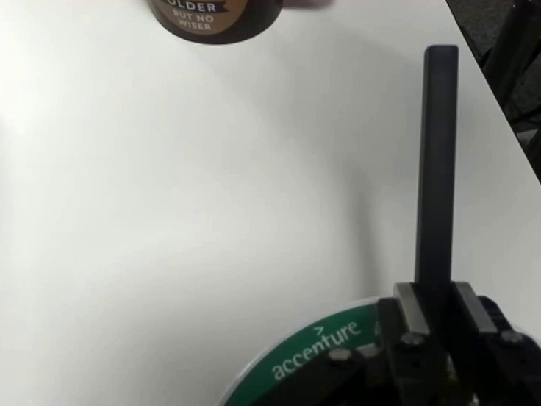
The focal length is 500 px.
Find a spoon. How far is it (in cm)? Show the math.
Pixel: (439, 158)
Edge pixels: (432, 290), (442, 44)
Apparent size = sqrt((442 - 432)^2 + (290 - 44)^2) = 246 px
Physical size: about 8.2 cm
Distance from the camera = focal length * physical size / apparent size = 500 * 8.2 / 246 = 16.7 cm
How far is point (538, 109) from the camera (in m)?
0.77
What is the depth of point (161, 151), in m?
0.28
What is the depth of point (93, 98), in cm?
29.5
